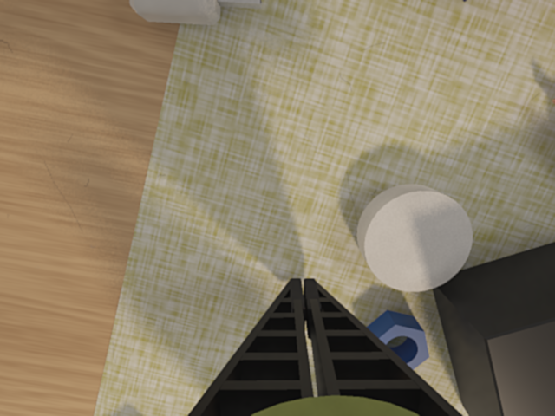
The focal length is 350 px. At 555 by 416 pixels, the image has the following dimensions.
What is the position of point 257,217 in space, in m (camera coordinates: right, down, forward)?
(-0.010, 0.005, 0.166)

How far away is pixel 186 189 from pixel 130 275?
0.177ft

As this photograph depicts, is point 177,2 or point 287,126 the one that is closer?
point 177,2

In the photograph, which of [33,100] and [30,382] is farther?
[30,382]

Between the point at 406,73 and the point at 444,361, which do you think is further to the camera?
the point at 444,361

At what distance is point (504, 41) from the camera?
5.74 inches

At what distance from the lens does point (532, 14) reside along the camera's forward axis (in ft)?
0.47

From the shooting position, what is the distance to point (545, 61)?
0.485 ft

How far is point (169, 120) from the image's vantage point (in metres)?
0.15

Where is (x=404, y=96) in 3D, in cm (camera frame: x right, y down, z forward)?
(5.6, -4.9, 15.2)

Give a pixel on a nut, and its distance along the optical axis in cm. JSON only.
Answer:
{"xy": [402, 327], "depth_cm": 16.5}

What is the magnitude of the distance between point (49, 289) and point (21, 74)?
103 millimetres

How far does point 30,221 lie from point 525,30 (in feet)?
0.78

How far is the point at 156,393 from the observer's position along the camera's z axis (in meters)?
0.19

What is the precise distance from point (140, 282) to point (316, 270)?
0.09 meters

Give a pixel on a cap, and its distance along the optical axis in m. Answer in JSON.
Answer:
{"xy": [414, 237], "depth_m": 0.152}

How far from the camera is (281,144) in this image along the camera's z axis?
0.16 meters

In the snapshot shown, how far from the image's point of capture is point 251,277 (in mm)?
174

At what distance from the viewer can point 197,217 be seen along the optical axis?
16.6 cm
